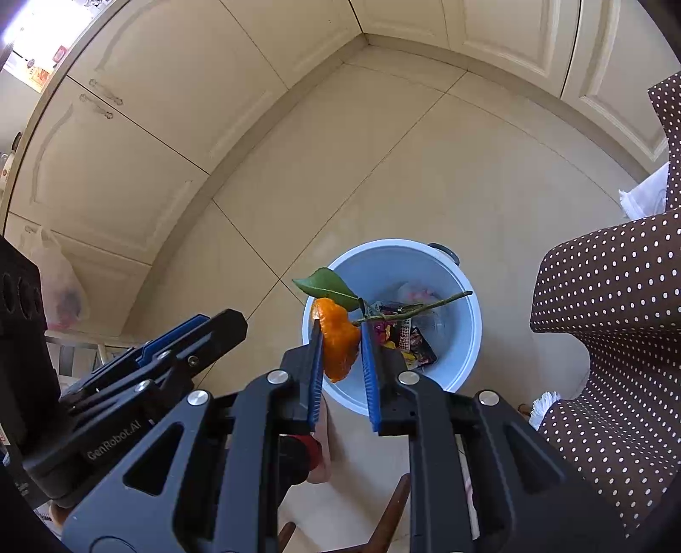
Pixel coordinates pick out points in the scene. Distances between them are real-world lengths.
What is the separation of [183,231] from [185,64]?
0.620 meters

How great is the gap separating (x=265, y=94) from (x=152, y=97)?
40.3cm

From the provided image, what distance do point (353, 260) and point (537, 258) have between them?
0.459 metres

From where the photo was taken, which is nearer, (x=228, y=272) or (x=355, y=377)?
(x=355, y=377)

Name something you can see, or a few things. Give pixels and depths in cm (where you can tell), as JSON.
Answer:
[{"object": "twig", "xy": [421, 308]}, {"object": "orange peel", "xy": [336, 340], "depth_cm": 10.8}, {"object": "green leaf", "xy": [326, 285], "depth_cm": 15.5}, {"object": "brown dotted tablecloth", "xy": [617, 314]}, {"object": "plastic bag", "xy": [59, 285]}]

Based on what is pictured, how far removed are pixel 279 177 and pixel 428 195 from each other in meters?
0.469

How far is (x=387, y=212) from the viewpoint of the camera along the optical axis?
65.4 cm

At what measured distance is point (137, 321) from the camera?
2.966 feet

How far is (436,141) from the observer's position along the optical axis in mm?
656

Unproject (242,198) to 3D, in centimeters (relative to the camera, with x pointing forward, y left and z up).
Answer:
(84.6, 34.3, 22.2)

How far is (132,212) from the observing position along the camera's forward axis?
0.662 m

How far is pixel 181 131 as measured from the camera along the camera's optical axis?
638 millimetres

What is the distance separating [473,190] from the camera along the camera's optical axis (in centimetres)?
59.0

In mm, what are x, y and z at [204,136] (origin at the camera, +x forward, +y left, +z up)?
(714, 455, 416)

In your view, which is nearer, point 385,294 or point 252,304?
point 385,294

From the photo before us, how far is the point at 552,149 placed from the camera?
0.523 m

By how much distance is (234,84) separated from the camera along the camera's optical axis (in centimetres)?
65.5

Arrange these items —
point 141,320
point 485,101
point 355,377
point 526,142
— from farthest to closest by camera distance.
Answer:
point 141,320 → point 485,101 → point 526,142 → point 355,377
